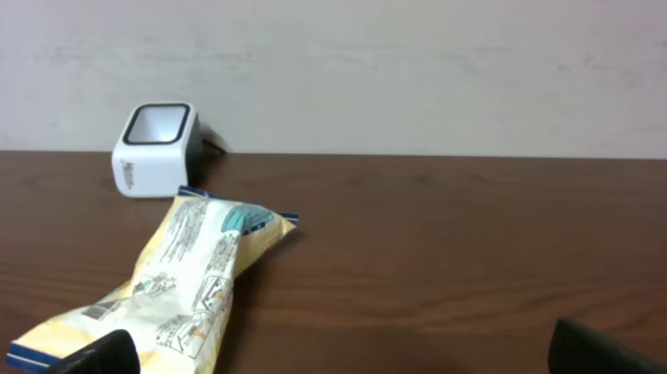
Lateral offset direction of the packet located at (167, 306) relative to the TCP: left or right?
left
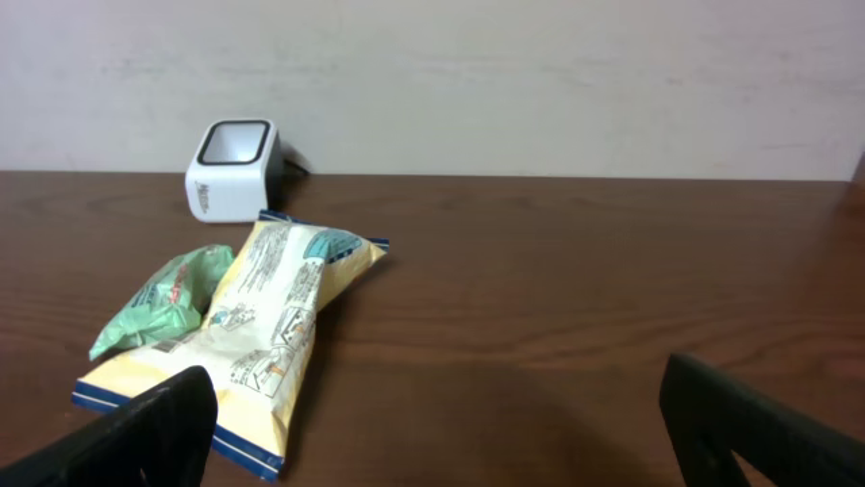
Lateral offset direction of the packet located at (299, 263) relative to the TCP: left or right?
left
